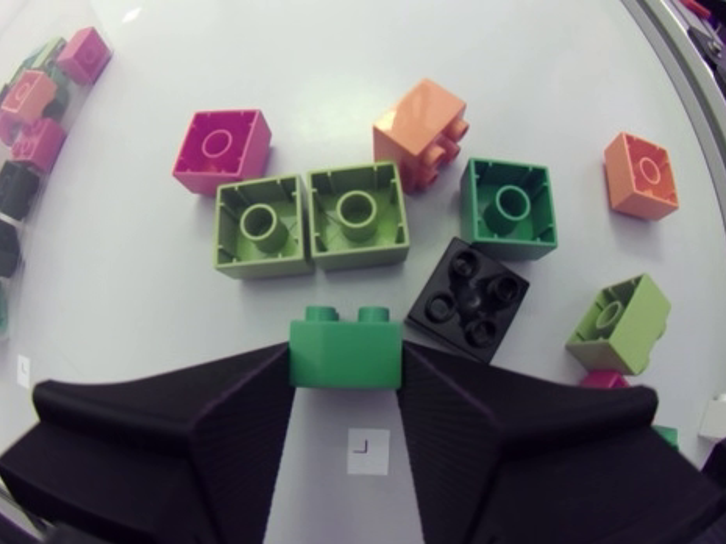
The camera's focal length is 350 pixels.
To retreat from the magenta brick at pixel <219, 149>, should a gripper at the image's centre head left or right in the picture?
a: right
b: left
Answer: a
Which way should I push the green duplo brick at pixel <347, 347> to get it farther from the magenta brick at pixel <219, 149>: left or right, from the camera's view?
a: right
b: left
Answer: a
Would a depth camera at this viewpoint give the magenta brick at pixel <219, 149> a greater depth reading than the green duplo brick at pixel <347, 347>?
a: no
b: yes
Answer: b
